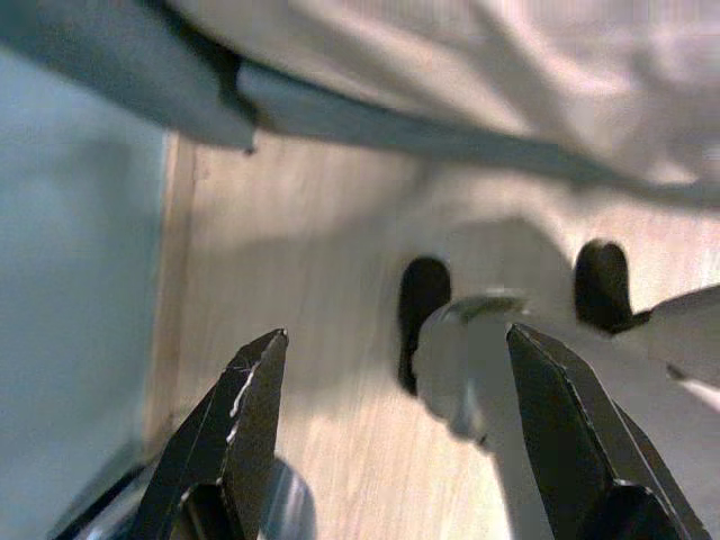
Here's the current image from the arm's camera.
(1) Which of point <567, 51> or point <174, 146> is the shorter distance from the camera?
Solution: Point <567, 51>
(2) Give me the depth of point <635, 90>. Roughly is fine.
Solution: Roughly 24 cm
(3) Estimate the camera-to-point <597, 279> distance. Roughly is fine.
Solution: Roughly 62 cm
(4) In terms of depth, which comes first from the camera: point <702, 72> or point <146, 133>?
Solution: Point <702, 72>
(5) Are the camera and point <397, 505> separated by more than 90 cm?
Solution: No
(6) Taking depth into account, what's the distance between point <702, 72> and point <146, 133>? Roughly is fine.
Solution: Roughly 51 cm
